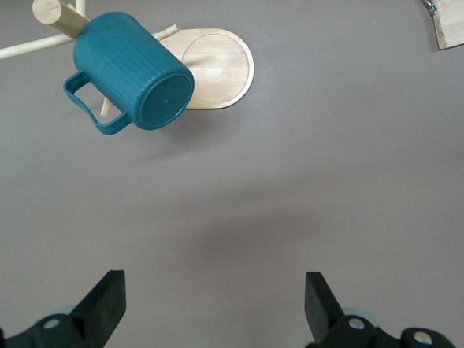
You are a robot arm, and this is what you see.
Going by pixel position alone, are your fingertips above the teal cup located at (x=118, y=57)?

No.

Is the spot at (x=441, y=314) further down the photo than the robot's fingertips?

Yes.

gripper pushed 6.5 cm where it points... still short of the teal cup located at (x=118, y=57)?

yes

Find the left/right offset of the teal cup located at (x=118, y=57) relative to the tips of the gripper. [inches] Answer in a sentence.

To line the gripper up with the teal cup located at (x=118, y=57), it needs to move 3.8 in left.

